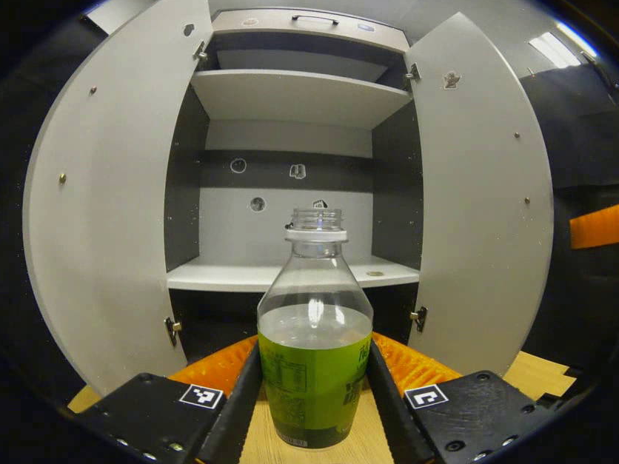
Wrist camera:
Input: Is the point at (215, 330) nearer to the point the photo was taken from than the point at (164, 322)?
(A) No
(B) Yes
Output: (A)
Input: How far into the scene is the point at (346, 120), counting from the camera?
(A) 1250 mm
(B) 567 mm
(C) 842 mm
(D) 1857 mm
Output: (B)
Input: In this photo, does the point at (424, 108) lie less than 200 mm from the point the shot was taken from?
(A) No
(B) Yes
Output: (A)
Input: In the actual world, the point at (424, 108) is how far from the point at (404, 92)?
(A) 50 mm
(B) 86 mm
(C) 29 mm
Output: (B)
Input: what's the real distance the point at (403, 131) to the point at (409, 259)
(A) 654 mm
(B) 324 mm
Output: (B)
Input: I need the actual distance from the point at (215, 330) to the point at (346, 120), not the on-screen one.
(A) 690 mm
(B) 1457 mm
Output: (A)
Input: How far back from the lens is the point at (409, 259)?
(A) 134 mm
(B) 460 mm
(C) 248 mm
Output: (B)
